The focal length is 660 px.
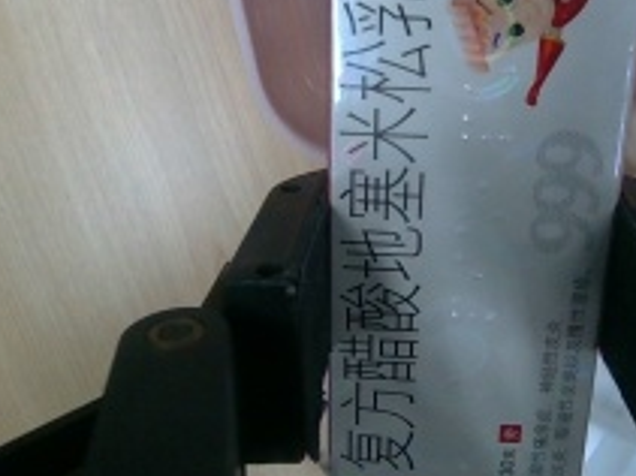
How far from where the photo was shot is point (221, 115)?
0.274m

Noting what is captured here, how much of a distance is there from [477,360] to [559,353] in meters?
0.012

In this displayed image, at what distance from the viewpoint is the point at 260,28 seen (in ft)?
0.864

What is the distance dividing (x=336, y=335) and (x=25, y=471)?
0.139 feet

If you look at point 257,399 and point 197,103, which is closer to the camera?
point 257,399

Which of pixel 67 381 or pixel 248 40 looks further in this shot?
pixel 67 381

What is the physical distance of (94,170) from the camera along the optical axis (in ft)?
0.923

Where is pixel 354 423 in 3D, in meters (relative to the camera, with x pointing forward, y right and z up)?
(0.100, 0.006, -0.028)

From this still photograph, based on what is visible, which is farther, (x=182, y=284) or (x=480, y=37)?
(x=182, y=284)

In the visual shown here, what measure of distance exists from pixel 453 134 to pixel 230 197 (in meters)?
0.205

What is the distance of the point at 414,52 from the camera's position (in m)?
0.083

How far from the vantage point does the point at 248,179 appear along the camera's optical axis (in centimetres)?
28.1

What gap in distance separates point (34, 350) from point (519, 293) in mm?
263

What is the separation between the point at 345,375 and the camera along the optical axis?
0.323ft

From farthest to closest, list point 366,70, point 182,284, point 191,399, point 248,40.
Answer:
1. point 182,284
2. point 248,40
3. point 366,70
4. point 191,399

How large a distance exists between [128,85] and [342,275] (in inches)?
8.10

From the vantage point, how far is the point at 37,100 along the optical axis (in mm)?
274

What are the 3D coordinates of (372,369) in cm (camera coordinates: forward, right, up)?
(9.7, 0.8, -1.9)

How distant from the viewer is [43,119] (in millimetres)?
276

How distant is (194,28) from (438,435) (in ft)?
0.695

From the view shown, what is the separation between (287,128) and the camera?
10.80 inches

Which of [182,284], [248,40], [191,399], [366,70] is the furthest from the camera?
[182,284]

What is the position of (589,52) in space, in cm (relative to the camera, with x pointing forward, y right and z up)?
(7.9, 3.5, 2.4)
